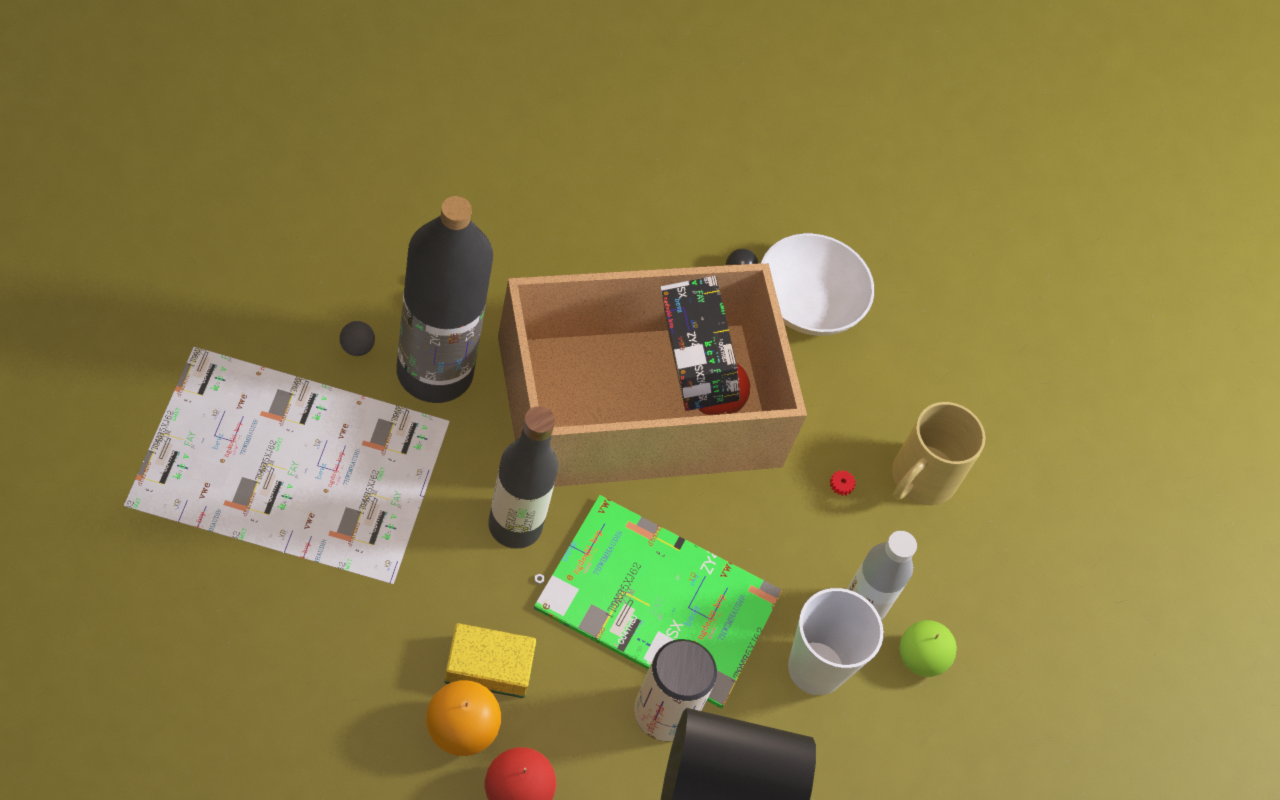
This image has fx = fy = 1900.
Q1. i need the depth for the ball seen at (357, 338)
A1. roughly 2.12 m

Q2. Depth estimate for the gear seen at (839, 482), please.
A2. roughly 2.16 m

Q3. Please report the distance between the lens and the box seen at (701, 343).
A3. roughly 2.07 m

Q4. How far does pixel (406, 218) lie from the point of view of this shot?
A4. roughly 2.26 m

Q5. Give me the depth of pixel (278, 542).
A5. roughly 2.02 m

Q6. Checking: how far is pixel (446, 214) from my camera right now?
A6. roughly 1.89 m

